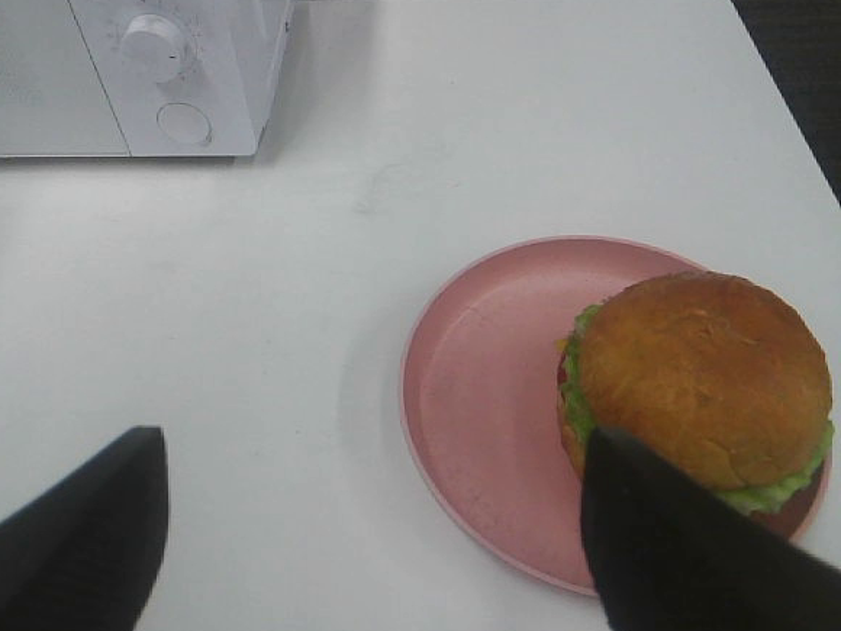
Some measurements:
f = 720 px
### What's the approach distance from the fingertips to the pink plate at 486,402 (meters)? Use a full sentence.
Depth-wise, along the approach, the pink plate at 486,402 lies in front of the fingers by 0.245 meters.

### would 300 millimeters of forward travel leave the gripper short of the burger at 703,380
no

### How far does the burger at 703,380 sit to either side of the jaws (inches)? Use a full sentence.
The arm's lateral step to align the jaws with the burger at 703,380 is 5.3 inches right.

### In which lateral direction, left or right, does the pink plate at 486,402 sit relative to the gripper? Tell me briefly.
The pink plate at 486,402 lies to the gripper's right.

